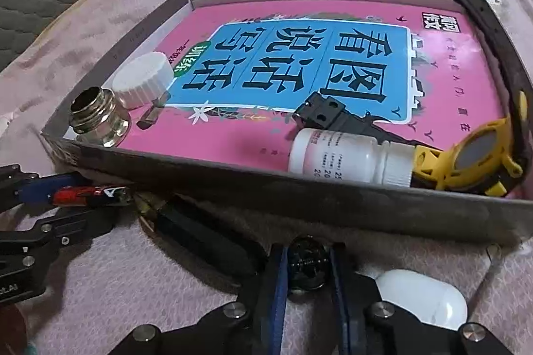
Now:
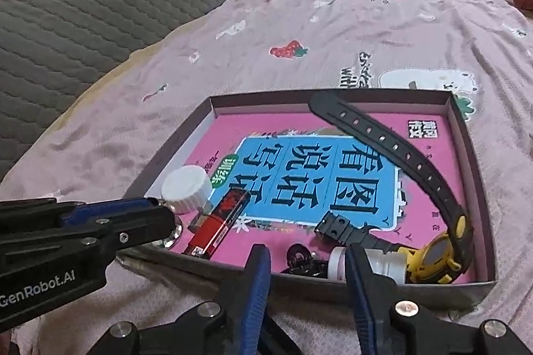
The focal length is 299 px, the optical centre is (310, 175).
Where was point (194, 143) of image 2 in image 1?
[162, 35]
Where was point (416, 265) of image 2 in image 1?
[444, 171]
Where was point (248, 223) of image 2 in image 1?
[208, 112]
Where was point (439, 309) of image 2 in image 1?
[472, 242]
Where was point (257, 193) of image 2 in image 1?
[226, 77]
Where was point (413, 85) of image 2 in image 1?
out of view
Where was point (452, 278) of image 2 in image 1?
[506, 188]
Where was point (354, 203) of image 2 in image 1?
[354, 88]
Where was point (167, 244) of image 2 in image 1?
[108, 144]
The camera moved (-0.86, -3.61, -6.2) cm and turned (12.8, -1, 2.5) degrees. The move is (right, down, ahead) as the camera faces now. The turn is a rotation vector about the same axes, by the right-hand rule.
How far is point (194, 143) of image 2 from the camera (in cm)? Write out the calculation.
Same point in image 1: (162, 35)
Lens distortion: too large to triangulate
Depth ~ 33.7 cm
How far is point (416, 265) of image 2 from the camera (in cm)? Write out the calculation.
Same point in image 1: (444, 171)
Lens distortion: too large to triangulate
Depth ~ 17.5 cm
